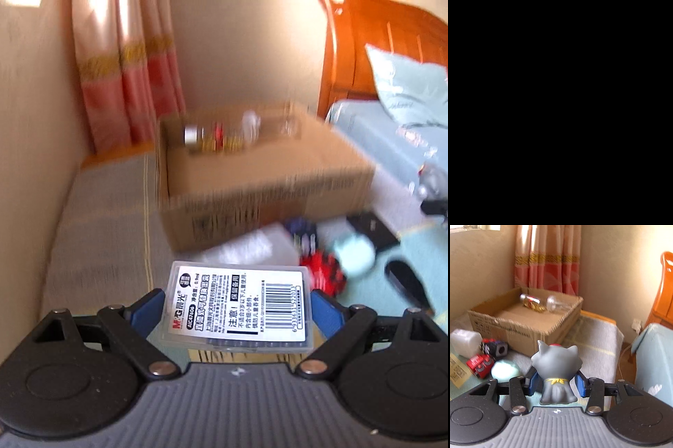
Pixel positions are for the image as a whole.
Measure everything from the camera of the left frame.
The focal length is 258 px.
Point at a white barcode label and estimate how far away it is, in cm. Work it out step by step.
Location: (239, 304)
Endpoints: (172, 300), (303, 307)
Size in the image = sqrt((303 - 172)^2 + (307 - 300)^2) = 131 px
True size: about 7.3 cm
Distance = focal length * true size / size in the image = 258 * 7.3 / 131 = 14.4 cm
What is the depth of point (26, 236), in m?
0.24
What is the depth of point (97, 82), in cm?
41.2
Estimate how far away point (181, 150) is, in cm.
41.4
